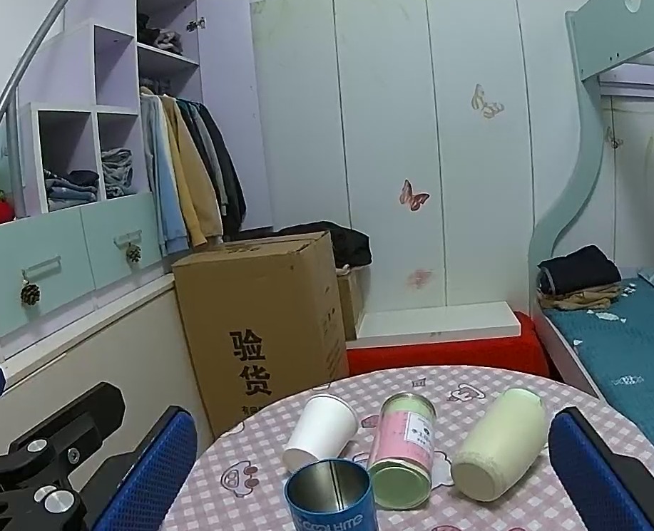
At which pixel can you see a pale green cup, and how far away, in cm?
(501, 442), 37.6 cm

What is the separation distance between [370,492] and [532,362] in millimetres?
1416

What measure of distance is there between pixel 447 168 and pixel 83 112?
1.402 metres

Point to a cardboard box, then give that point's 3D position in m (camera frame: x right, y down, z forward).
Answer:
(264, 323), at (-0.186, 0.171, 1.286)

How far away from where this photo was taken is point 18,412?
703 millimetres

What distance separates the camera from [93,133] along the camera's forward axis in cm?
114.8

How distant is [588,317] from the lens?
1.410m

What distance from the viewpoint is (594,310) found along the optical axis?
1460 mm

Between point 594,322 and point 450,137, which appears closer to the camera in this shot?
point 594,322

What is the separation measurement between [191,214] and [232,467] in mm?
1097

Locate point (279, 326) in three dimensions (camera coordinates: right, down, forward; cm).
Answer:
(-14.1, 17.6, 127.9)

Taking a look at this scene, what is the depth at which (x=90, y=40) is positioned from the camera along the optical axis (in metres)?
1.094

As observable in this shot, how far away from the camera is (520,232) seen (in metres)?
1.773

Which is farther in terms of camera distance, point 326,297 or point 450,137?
point 450,137

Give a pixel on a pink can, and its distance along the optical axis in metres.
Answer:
(406, 452), 0.394 metres

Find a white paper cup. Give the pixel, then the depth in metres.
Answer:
(319, 432), 0.473 metres

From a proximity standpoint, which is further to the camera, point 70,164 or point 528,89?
point 528,89

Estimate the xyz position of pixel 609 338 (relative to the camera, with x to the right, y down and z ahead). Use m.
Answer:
(0.926, 0.235, 1.223)

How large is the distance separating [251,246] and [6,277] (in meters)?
0.782

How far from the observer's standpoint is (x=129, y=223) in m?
1.290

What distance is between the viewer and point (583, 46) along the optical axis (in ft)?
4.643

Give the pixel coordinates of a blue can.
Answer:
[336,527]
